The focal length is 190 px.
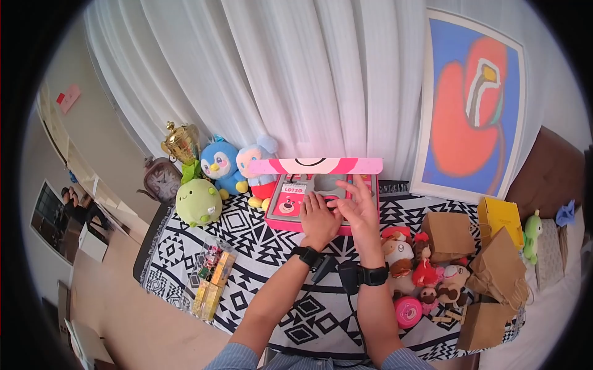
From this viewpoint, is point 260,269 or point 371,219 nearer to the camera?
point 371,219

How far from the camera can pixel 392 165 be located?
549 millimetres

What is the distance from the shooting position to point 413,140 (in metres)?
0.470

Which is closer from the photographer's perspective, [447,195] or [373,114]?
[373,114]

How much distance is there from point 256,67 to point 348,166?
319 mm

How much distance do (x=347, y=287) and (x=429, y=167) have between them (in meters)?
0.413

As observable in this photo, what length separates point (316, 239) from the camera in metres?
0.410

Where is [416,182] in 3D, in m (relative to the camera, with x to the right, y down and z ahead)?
(0.331, -0.031, 0.516)

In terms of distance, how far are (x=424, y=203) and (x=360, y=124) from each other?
31.4 centimetres

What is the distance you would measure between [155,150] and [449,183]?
1.171m

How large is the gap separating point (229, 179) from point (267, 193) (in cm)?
15.5

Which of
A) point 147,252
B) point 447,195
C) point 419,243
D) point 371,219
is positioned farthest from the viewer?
point 147,252

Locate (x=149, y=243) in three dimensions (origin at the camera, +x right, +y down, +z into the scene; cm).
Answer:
(-73.3, 23.6, 61.1)

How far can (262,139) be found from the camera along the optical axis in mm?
534

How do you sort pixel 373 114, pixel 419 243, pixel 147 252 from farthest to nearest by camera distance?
1. pixel 147 252
2. pixel 373 114
3. pixel 419 243

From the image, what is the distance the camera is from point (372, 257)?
307mm

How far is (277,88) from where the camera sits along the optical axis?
0.425 metres

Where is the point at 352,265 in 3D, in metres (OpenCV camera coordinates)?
(0.079, 0.132, 0.320)

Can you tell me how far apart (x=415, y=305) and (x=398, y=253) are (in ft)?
0.434

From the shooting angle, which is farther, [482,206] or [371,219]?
[482,206]

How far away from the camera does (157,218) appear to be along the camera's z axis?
69.2cm

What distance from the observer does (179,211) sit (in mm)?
544

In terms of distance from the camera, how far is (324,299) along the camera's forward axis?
1.376 feet
